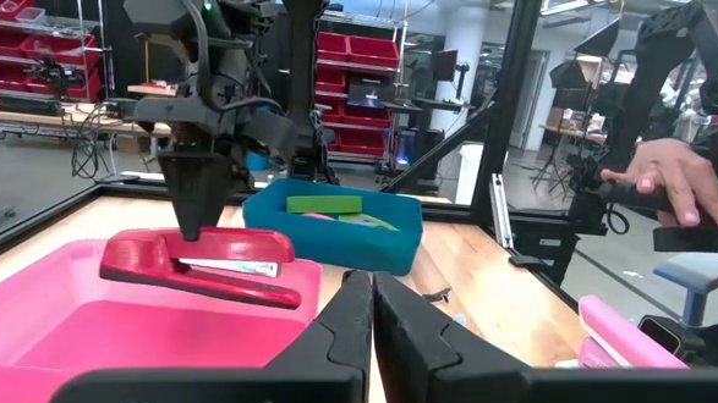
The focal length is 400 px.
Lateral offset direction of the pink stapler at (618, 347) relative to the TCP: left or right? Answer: right
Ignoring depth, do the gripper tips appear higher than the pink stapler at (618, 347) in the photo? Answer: yep
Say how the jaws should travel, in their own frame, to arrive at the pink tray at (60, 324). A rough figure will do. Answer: left 11 inches, down 6 inches, forward 8 inches
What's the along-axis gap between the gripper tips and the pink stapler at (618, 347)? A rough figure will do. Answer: 7 inches
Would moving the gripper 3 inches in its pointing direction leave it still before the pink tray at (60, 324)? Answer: yep
